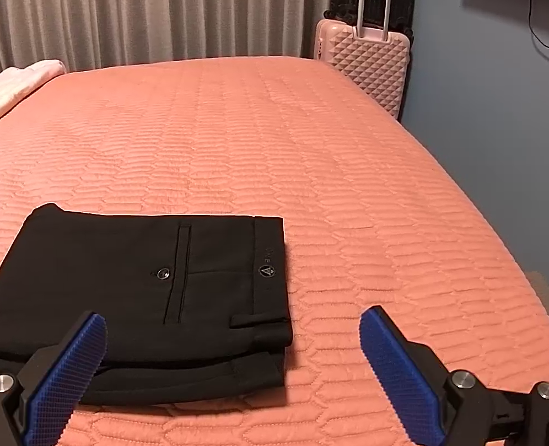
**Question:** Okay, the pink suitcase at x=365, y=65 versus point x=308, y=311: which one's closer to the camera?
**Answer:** point x=308, y=311

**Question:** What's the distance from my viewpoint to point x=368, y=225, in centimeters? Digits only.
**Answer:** 50.0

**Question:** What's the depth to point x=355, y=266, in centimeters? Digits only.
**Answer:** 43.3

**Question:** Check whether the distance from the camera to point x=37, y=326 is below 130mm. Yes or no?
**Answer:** no

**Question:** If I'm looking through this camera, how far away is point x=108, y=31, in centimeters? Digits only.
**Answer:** 142.4

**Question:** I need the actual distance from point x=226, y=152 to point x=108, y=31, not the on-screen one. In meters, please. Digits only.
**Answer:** 1.403

